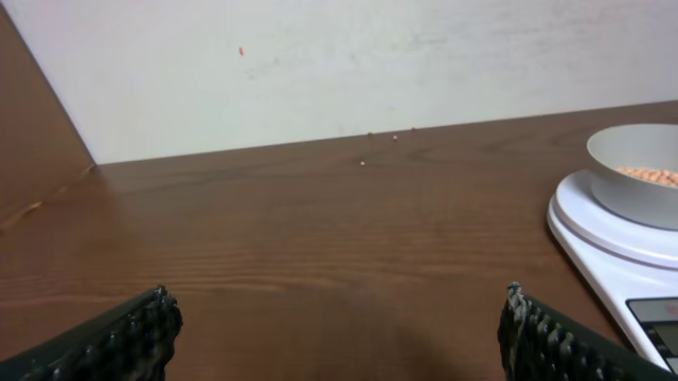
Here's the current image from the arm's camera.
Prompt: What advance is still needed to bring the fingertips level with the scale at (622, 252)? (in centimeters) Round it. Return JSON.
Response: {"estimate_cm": 14}

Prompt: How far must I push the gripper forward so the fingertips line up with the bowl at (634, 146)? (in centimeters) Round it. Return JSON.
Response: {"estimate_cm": 24}

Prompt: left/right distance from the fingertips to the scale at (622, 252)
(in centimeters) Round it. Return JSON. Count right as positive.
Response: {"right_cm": 22}

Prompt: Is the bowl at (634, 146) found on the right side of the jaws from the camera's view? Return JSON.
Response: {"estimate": true}

